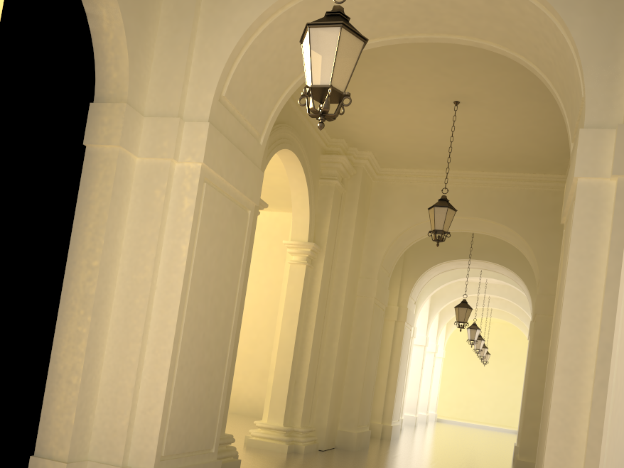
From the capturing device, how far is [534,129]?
38.6 ft

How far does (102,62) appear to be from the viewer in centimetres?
667

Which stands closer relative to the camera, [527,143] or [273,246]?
[527,143]

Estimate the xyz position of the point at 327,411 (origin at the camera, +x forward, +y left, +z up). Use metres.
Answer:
(13.03, -0.32, -3.81)

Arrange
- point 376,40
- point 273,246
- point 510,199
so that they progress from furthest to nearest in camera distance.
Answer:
point 273,246 → point 510,199 → point 376,40

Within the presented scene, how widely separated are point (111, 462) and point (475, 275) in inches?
760

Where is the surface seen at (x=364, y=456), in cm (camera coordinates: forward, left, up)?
(1294, -115, -480)

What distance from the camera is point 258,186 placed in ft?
25.8

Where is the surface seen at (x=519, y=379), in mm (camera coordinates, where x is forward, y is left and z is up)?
(37553, -12938, -8968)

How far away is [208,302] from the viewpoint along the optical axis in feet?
22.4

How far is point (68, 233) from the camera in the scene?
634 centimetres

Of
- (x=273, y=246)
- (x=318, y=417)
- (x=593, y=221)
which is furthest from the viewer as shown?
(x=273, y=246)

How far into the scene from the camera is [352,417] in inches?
544

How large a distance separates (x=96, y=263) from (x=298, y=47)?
3356 mm

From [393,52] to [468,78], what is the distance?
52.5 inches

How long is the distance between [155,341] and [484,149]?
29.1 ft

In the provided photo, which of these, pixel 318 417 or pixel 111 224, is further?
pixel 318 417

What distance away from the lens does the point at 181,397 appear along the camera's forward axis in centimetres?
636

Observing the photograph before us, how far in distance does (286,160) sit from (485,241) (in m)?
8.48

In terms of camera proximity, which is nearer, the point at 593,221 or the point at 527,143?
the point at 593,221

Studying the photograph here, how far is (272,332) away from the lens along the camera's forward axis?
19730 millimetres

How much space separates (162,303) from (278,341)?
649 cm

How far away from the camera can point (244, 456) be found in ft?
34.6
